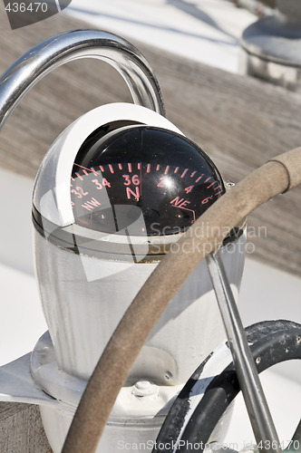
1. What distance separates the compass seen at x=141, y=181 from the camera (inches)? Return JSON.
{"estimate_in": 39}
